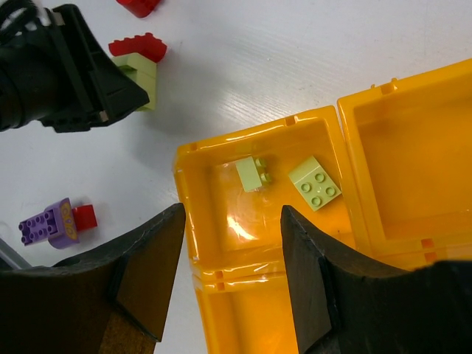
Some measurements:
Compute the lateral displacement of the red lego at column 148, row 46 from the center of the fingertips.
left: 0.105 m
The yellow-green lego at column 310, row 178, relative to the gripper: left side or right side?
right
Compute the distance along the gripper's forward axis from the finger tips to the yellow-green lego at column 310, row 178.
0.092 m
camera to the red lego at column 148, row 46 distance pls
0.334 m
